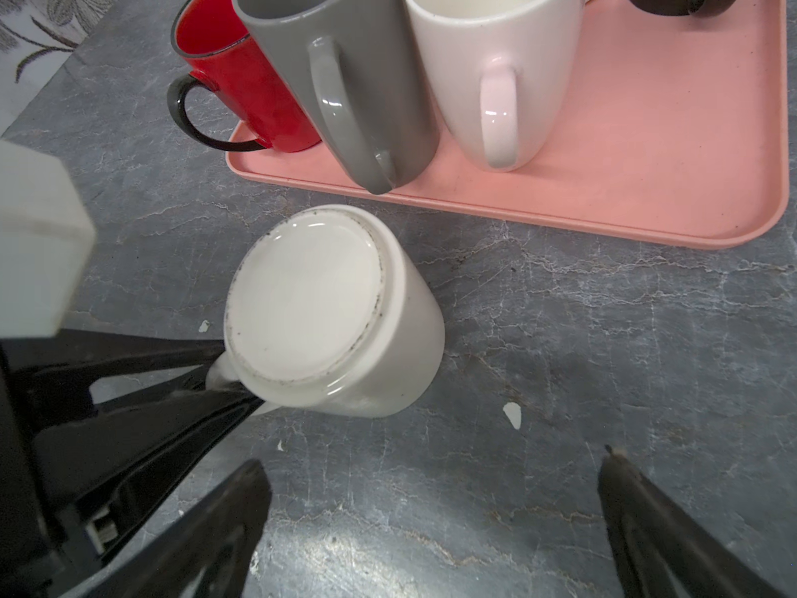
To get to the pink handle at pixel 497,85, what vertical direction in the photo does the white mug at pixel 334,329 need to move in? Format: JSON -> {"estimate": "up"}
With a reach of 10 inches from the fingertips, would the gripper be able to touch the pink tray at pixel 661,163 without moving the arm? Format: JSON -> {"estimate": true}
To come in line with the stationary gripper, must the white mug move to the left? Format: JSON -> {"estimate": false}
